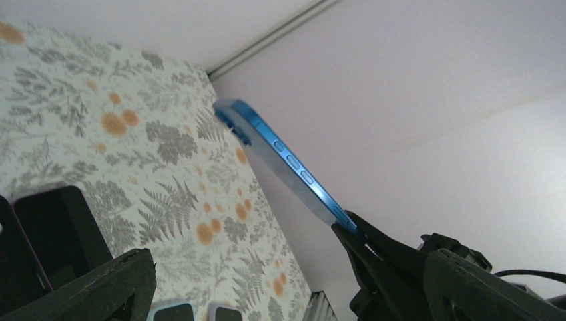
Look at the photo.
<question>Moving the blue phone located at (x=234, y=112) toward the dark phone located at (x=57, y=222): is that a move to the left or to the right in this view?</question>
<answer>Left</answer>
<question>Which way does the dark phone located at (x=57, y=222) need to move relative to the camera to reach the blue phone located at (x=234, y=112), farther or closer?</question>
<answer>Closer</answer>
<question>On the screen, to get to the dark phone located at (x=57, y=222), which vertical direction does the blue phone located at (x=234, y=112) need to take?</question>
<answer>Down</answer>
